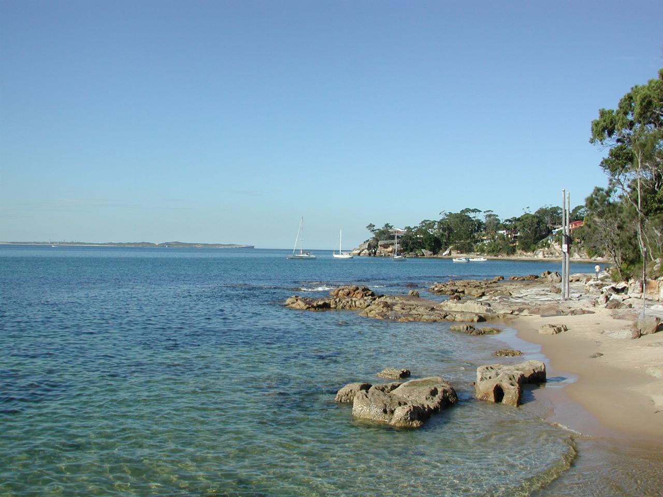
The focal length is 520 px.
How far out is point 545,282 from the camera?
6181 centimetres

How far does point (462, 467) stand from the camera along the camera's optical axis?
374 inches

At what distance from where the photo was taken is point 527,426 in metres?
11.6

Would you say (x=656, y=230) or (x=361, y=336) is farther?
(x=656, y=230)

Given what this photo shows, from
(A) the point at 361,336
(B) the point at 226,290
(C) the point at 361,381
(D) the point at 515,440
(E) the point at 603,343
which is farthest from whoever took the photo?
(B) the point at 226,290

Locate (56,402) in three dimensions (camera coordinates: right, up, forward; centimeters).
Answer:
(-707, -397, 1331)

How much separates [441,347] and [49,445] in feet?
50.7

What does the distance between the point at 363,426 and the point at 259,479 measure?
10.7 ft

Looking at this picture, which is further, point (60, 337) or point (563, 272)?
point (563, 272)

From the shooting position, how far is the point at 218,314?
32594 millimetres

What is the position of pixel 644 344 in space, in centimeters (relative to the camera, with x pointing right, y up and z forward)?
(1102, -337, 1823)

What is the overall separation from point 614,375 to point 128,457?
13095 mm

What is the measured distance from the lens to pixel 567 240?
3297 cm

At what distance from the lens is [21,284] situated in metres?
51.8

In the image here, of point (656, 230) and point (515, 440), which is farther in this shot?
point (656, 230)

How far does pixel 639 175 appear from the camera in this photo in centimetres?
3047

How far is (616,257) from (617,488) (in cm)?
4228

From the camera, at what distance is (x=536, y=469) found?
934 centimetres

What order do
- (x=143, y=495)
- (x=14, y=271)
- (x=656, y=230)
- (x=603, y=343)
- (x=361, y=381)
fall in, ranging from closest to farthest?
(x=143, y=495)
(x=361, y=381)
(x=603, y=343)
(x=656, y=230)
(x=14, y=271)

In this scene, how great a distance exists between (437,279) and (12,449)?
218 feet

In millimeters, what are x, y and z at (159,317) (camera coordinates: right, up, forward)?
(-10164, -4081, 30531)

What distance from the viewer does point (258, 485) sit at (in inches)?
350

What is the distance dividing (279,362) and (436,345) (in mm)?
7399
